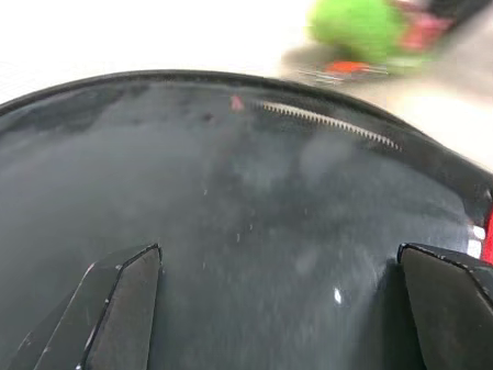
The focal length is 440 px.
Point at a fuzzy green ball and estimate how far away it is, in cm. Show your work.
Location: (351, 17)
Edges: (318, 1), (397, 39)
Apparent size = √((397 − 318)² + (39 − 1)²) = 88 px
Actual size ≈ 3.4 cm
Distance = focal length × actual size ÷ apparent size = 440 × 3.4 ÷ 88 = 17.0 cm
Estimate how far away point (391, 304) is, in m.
0.103
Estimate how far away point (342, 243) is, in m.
0.113
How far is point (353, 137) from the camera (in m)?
0.137
